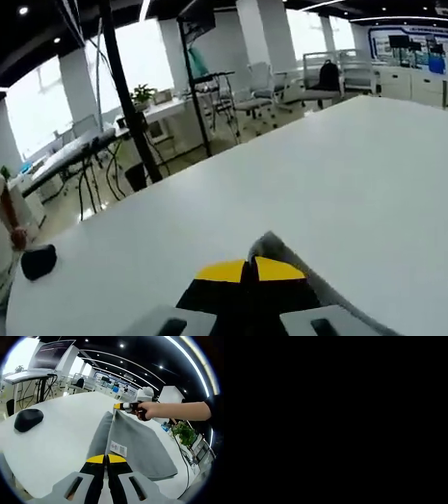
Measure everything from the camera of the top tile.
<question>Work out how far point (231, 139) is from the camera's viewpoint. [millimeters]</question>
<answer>2746 millimeters.</answer>
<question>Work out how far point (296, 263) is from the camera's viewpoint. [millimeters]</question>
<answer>153 millimeters.</answer>
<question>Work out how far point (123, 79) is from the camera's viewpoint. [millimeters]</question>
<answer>474 millimeters.</answer>
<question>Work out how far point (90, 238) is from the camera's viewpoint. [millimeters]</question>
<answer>266 millimeters.</answer>
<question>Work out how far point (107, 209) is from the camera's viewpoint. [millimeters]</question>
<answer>338 millimeters.</answer>
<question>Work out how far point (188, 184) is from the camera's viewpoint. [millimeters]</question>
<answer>341 millimeters.</answer>
